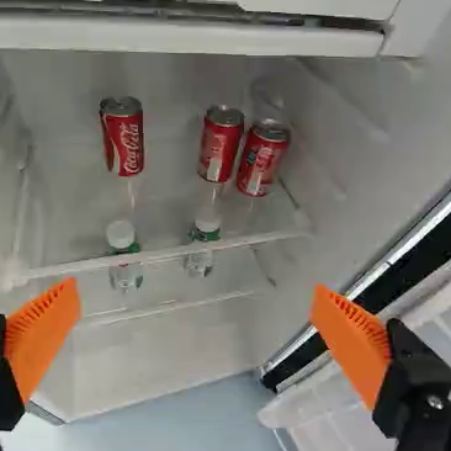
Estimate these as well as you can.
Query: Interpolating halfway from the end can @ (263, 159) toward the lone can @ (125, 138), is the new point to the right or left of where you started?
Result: Left
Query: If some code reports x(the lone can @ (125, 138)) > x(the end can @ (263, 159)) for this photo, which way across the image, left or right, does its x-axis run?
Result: Left
